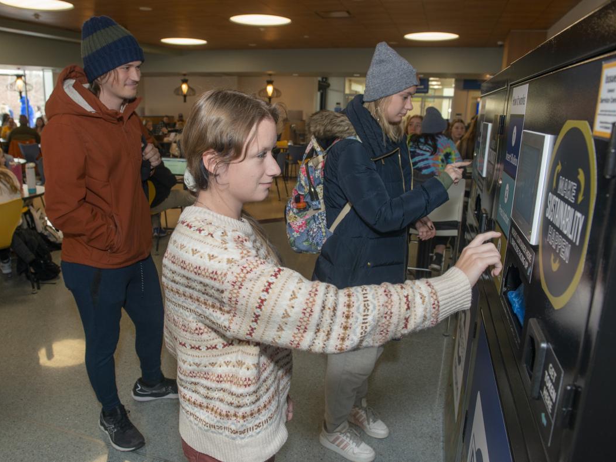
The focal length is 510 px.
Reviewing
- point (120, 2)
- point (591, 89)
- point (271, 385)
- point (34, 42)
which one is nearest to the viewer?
point (591, 89)

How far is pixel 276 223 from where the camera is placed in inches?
268

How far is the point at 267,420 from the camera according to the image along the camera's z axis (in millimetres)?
1190

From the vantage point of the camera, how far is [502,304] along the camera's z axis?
1144 millimetres

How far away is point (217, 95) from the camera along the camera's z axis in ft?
3.58

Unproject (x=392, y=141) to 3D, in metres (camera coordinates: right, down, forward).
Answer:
(0.32, -0.34, 1.98)

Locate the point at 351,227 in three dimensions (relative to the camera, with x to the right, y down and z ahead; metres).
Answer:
(0.17, -0.01, 1.93)

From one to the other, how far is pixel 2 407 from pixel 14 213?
1941 millimetres

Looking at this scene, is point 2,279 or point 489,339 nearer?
point 489,339

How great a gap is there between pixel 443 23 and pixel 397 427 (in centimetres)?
734

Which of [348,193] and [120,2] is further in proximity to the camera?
[120,2]

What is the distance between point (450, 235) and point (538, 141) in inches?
111

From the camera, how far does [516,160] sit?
1.12 m

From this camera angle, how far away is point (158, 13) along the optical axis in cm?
771

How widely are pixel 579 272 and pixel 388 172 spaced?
134 cm

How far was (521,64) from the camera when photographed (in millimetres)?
1180

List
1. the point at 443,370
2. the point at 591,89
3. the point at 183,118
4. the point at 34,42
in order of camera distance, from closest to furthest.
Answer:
the point at 591,89
the point at 443,370
the point at 34,42
the point at 183,118

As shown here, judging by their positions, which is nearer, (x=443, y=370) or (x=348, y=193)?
(x=348, y=193)

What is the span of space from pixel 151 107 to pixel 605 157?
19.3 m

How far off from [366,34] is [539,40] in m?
3.00

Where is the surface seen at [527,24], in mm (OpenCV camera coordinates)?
(3514, -3310, 8270)

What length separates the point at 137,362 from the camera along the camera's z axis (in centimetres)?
299

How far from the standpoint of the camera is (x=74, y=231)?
72.1 inches
